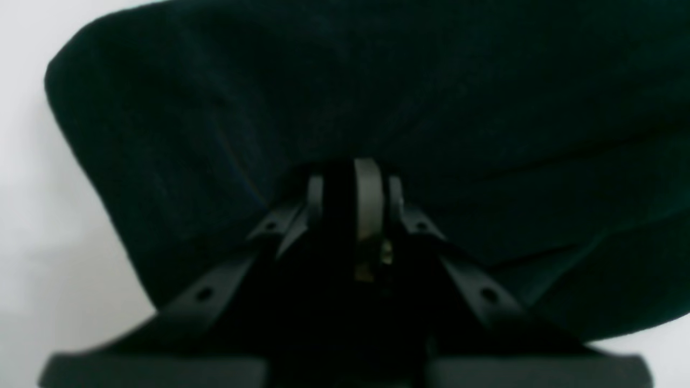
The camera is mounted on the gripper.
The real-world distance between pixel (401,156) and pixel (678,342) is approximately 16.1 cm.
The camera is separated from pixel (298,179) by 11.8 cm.
The segment joining pixel (677,348) and pixel (292,141) has a length of 20.3 cm.
Pixel (298,179) lies at a distance from pixel (60,233) of about 10.6 cm.
In camera coordinates, pixel (677,348) has a depth of 13.5 cm.
Pixel (678,342) is at a depth of 13.4 cm.
As far as I can tell, pixel (15,129) is 11.6 cm from the camera.
